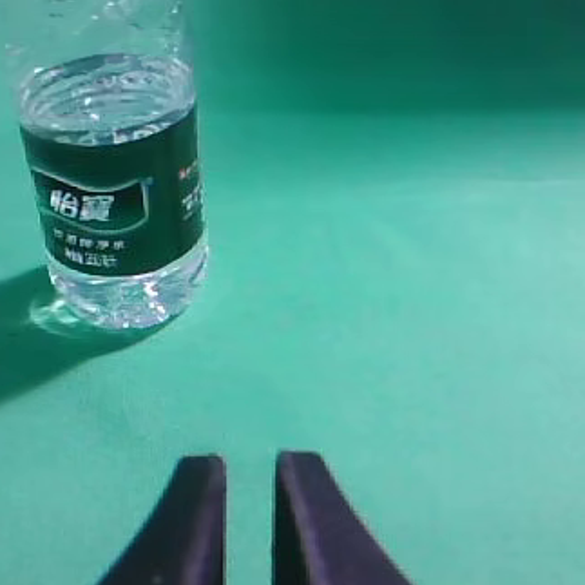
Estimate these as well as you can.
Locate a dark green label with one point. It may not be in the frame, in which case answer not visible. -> 107,154
